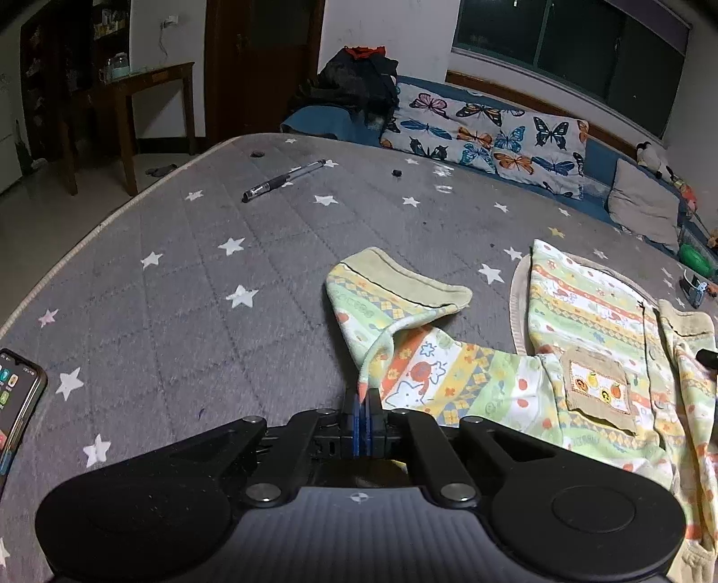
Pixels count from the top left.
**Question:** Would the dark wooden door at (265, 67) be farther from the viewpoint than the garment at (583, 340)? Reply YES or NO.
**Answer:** YES

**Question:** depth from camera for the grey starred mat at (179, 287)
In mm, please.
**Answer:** About 236 mm

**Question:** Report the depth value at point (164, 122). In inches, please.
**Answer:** About 79.0 in

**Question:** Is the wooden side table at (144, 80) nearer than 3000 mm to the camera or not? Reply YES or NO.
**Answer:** YES

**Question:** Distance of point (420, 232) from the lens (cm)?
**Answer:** About 33.0 cm

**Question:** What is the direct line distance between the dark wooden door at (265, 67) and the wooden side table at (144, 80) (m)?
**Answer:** About 0.809 m

